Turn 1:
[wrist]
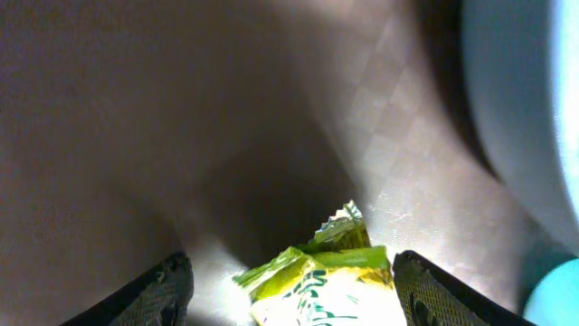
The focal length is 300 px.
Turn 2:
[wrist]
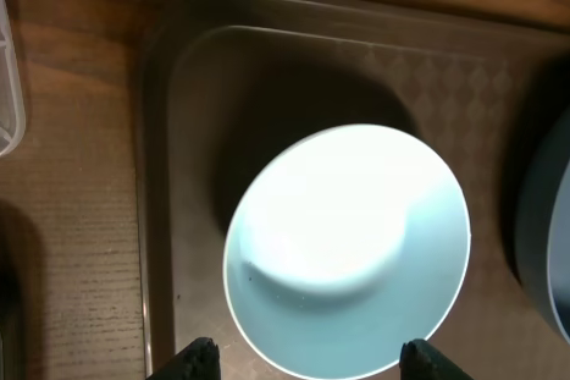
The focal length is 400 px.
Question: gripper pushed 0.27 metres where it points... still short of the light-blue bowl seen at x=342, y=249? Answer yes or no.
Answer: no

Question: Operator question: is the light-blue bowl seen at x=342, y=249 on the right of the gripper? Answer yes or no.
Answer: yes

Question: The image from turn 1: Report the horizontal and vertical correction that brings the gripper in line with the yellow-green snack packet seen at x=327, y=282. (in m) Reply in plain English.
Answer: Go 0.012 metres right and 0.002 metres down.

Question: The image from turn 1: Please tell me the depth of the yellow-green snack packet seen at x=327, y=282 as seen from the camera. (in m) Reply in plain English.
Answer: Looks like 0.092 metres.

